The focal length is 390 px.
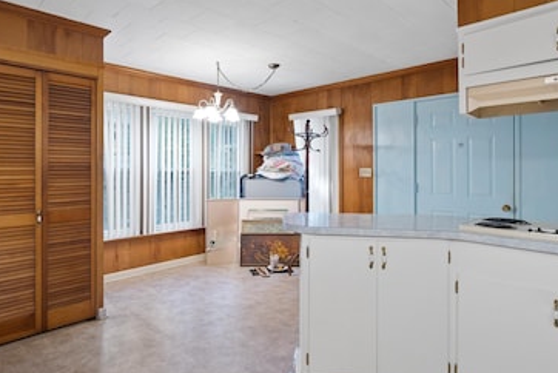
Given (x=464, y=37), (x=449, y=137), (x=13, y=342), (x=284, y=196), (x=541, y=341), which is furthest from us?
(x=284, y=196)

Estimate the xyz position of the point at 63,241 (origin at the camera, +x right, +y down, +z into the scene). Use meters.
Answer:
(-1.79, 0.44, 3.14)

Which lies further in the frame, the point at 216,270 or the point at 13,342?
the point at 216,270

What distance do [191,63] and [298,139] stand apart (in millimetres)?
2217

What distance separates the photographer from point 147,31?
327cm

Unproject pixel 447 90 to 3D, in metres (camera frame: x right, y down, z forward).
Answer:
(1.93, -1.13, 4.50)

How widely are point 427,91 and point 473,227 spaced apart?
2836 millimetres

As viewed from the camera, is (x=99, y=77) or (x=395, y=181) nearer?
(x=99, y=77)

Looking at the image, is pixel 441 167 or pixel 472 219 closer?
pixel 472 219

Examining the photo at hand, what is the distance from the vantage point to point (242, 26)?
3196mm

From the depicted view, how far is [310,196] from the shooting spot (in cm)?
590

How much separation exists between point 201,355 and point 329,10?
273 centimetres

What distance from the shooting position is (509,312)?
2.14 metres

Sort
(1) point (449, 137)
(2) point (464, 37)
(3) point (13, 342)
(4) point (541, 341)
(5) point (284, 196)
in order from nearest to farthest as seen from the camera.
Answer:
(4) point (541, 341) → (2) point (464, 37) → (3) point (13, 342) → (1) point (449, 137) → (5) point (284, 196)

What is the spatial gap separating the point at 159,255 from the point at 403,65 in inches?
153

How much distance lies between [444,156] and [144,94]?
12.2 feet

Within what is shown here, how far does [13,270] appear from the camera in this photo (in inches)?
113

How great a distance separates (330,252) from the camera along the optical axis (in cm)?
241

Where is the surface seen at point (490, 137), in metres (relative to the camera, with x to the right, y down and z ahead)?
(2.19, -0.53, 4.16)

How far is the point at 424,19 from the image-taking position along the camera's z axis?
314cm

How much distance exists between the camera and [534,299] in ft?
6.75

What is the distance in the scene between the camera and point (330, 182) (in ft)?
18.7

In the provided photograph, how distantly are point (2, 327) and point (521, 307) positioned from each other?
339 centimetres
